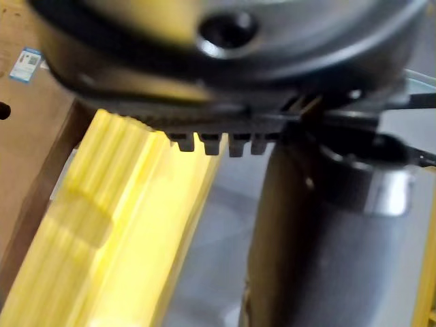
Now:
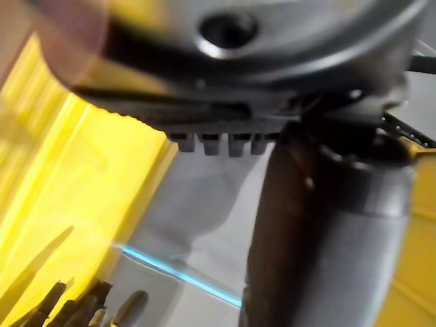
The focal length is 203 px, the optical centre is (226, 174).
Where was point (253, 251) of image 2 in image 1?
on the gripper
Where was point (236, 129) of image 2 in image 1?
on the gripper
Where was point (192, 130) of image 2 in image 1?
on the gripper
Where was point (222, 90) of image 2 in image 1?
on the gripper
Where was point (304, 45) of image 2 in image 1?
moved
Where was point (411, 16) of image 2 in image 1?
on the gripper
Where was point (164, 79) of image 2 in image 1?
on the gripper
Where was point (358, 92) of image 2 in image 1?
on the gripper
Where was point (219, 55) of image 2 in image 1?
moved
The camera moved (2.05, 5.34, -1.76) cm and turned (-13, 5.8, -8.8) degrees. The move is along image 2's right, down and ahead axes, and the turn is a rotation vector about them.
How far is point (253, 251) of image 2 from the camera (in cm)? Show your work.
In image 1: it moves with the camera, so can't triangulate
Estimated depth ≈ 7.8 cm
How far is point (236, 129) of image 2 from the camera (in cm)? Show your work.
In image 1: it moves with the camera, so can't triangulate
Estimated depth ≈ 7.2 cm
